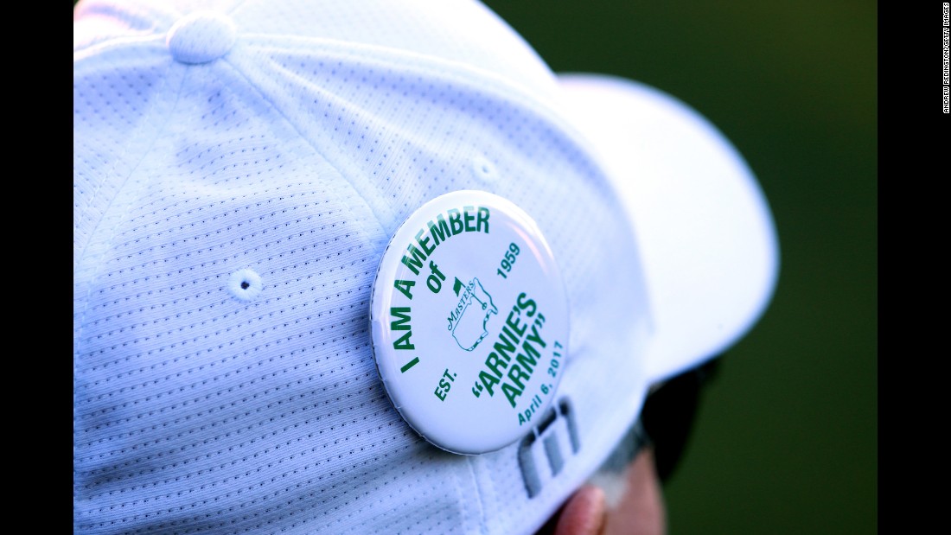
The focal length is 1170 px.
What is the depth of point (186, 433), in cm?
23.6
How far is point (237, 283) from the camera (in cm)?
23.6
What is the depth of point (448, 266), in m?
0.243
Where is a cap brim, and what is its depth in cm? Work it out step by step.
Position in the image: (682, 217)
Edge pixels: (625, 79), (733, 342)
Apparent size = √((733 - 625)² + (342 - 79)²) = 284 px
Actual size ≈ 8.8 cm
Distance = focal length · actual size / apparent size = 1170 · 8.8 / 284 = 36.3 cm
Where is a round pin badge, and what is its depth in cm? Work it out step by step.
Position in the image: (469, 322)
Edge pixels: (465, 191), (475, 453)
Apparent size = √((475 - 465)² + (453 - 191)²) = 262 px
Actual size ≈ 5.5 cm
Distance = focal length · actual size / apparent size = 1170 · 5.5 / 262 = 24.6 cm
